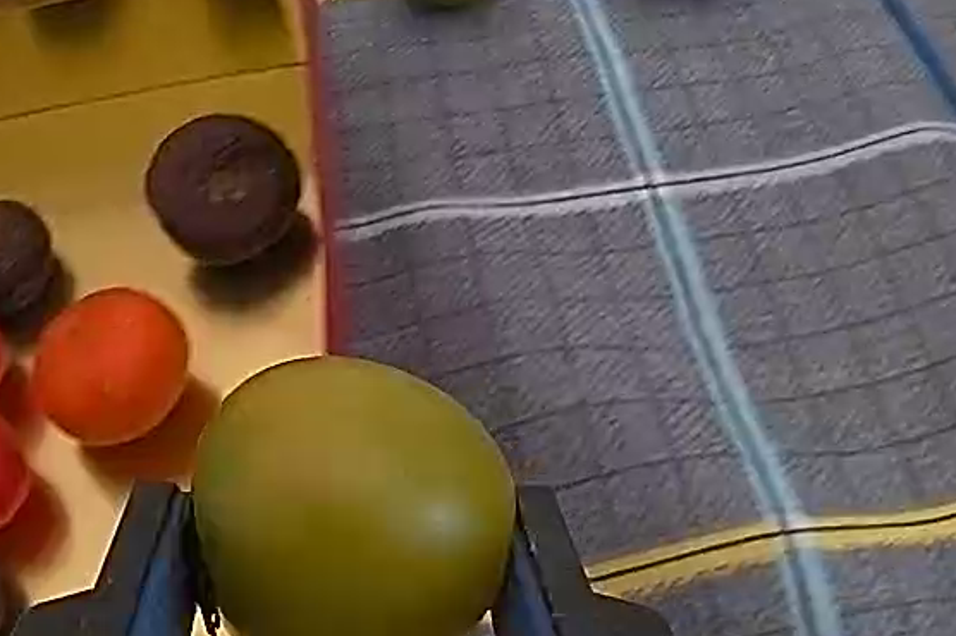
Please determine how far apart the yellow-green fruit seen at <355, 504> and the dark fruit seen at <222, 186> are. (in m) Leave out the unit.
0.176
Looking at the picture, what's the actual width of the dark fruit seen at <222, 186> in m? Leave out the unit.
0.039
